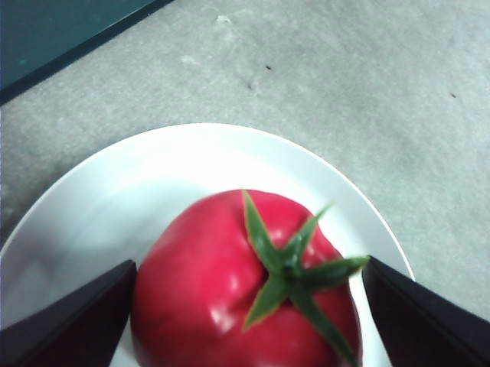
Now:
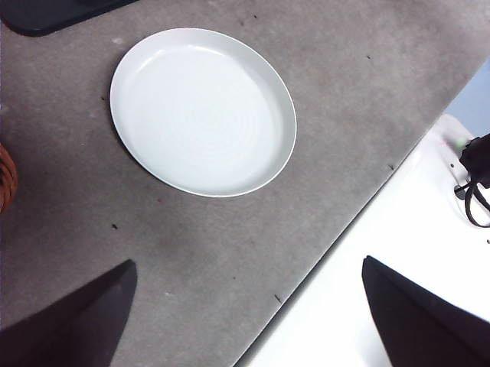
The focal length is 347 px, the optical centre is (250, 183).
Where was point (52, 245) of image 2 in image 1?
out of view
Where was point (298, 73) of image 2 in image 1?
[366, 156]
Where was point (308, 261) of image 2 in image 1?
out of view
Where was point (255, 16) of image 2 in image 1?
[268, 67]
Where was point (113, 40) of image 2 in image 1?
out of view
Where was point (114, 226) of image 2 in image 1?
out of view
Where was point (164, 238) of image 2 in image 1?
out of view
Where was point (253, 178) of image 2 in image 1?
out of view
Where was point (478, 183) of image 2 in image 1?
out of view
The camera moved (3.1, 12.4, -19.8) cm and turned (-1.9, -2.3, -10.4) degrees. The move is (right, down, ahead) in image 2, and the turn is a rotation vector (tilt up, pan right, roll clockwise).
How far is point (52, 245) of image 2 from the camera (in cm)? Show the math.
Match in image 1: out of view, so can't triangulate
Depth by eye ≈ 27.4 cm
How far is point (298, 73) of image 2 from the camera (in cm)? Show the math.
Match in image 1: (366, 156)
Lens distortion: small
Corrected for the turn = (366, 156) rotated by (1.9, 2.3, 10.4) degrees = (386, 167)
Disparity in y = 167 − 73 = 94 px
Pixels from centre = 167 − 183 = -16 px
Depth = (focal length × move down − pixels from centre × move ahead) ÷ disparity = (347 × 12.4 − (-16) × (-19.8)) ÷ 94 = (4302.8 − 316.8) ÷ 94 = 3986 ÷ 94 = 42.4 cm
